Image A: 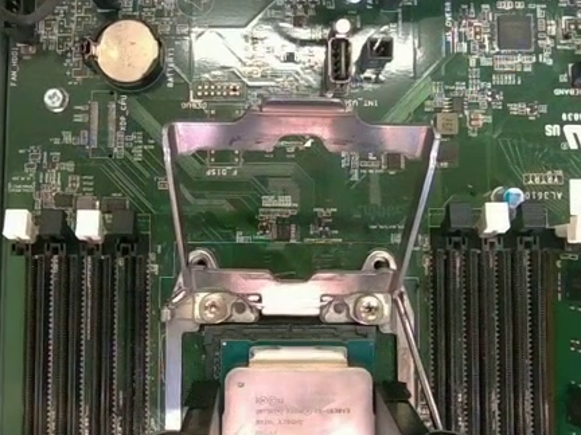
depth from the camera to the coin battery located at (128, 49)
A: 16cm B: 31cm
A

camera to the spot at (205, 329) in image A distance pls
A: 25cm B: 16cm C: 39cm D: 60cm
B

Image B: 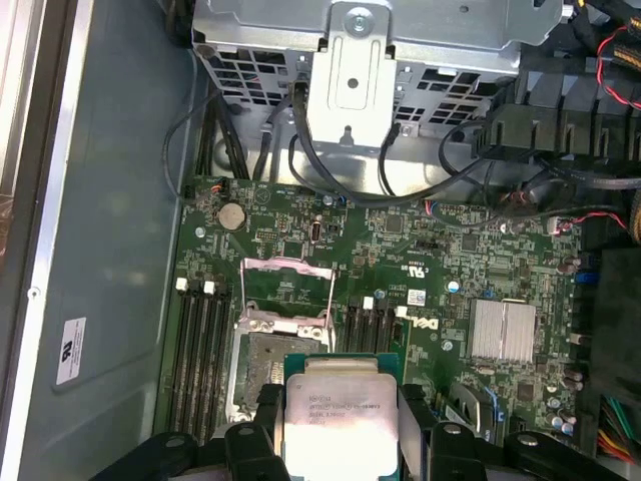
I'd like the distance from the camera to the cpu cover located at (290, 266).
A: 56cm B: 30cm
B

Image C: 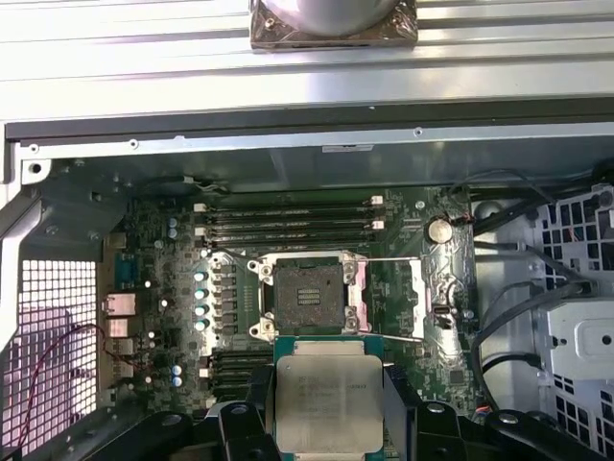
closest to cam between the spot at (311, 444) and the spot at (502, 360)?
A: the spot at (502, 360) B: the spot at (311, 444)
B

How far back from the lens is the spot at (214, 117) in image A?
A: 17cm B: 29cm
A

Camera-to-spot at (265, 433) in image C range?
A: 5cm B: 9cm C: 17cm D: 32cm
B

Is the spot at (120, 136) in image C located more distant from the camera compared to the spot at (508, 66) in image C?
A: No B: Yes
A

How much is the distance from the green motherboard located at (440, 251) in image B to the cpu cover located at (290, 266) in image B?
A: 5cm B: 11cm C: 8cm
B

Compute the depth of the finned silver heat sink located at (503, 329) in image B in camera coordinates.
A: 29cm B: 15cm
A

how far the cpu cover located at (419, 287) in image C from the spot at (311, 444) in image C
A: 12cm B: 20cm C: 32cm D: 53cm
B

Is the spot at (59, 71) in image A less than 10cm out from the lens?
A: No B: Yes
A

